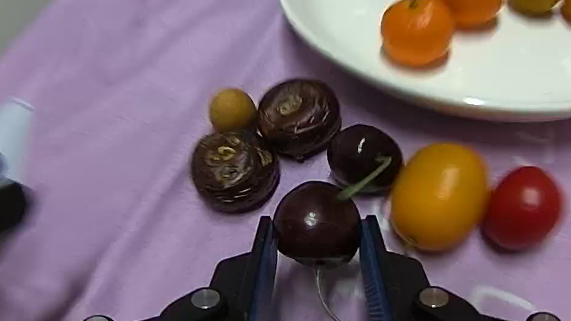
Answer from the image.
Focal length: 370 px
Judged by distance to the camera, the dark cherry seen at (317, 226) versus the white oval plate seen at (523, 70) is closer.
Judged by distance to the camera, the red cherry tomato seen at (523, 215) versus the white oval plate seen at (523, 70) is closer.
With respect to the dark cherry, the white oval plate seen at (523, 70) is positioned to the right in the frame.
